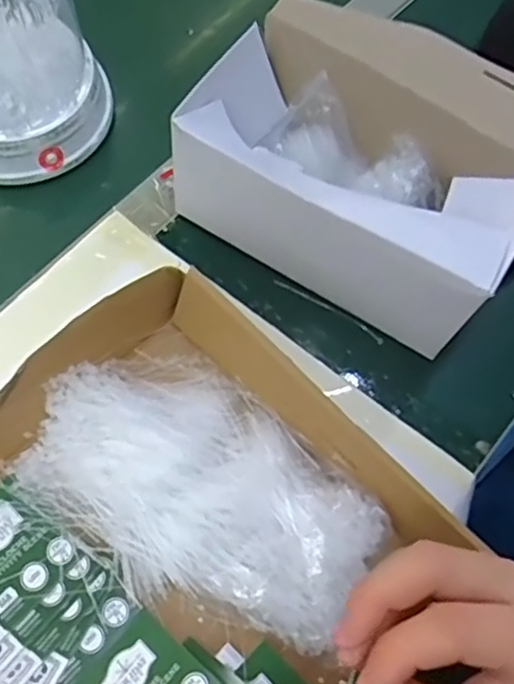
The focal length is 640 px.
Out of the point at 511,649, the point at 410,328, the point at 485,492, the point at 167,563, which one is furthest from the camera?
the point at 485,492

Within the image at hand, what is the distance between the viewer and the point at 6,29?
0.49 metres

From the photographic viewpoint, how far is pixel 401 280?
0.43m

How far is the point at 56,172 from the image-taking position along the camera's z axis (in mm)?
521

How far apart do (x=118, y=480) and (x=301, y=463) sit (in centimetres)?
11.8

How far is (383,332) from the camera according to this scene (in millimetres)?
485

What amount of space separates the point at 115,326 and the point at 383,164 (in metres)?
0.22

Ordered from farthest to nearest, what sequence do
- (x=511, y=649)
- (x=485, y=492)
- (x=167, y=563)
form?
(x=485, y=492) > (x=167, y=563) > (x=511, y=649)

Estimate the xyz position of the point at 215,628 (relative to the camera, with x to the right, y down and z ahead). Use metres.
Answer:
(-0.026, 0.177, 0.385)

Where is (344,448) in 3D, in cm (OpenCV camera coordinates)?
(5.5, 6.8, 40.4)

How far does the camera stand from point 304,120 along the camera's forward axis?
47.1 centimetres

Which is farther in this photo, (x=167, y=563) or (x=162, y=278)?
(x=162, y=278)

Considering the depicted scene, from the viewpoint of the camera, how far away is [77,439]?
1.304ft

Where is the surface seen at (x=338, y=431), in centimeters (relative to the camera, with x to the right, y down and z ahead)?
(5.1, 5.7, 40.1)

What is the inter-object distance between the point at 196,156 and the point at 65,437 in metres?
0.20

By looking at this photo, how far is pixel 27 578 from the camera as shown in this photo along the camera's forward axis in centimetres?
37.3

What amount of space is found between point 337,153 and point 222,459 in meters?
0.24

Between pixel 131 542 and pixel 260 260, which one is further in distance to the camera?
pixel 260 260

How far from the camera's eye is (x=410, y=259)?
1.321ft

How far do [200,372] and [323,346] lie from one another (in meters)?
0.10

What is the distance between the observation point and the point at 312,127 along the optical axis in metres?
0.47

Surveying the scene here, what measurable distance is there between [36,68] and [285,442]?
1.137ft

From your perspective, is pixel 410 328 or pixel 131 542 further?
pixel 410 328
